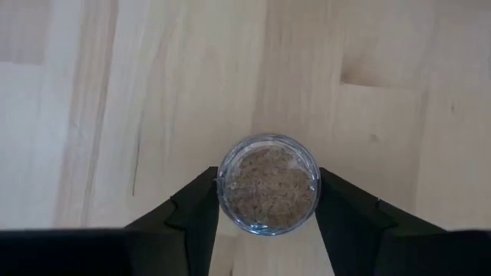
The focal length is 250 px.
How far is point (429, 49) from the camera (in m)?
0.136
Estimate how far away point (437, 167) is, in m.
0.135
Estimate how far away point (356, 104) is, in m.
0.140
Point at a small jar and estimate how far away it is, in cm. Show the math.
Pixel: (268, 179)
Endpoints: (217, 184), (320, 184)
Size in pixels = 320 - 217 = 103 px
Physical size: about 3.7 cm
Distance = focal length * physical size / size in pixels = 250 * 3.7 / 103 = 9.0 cm
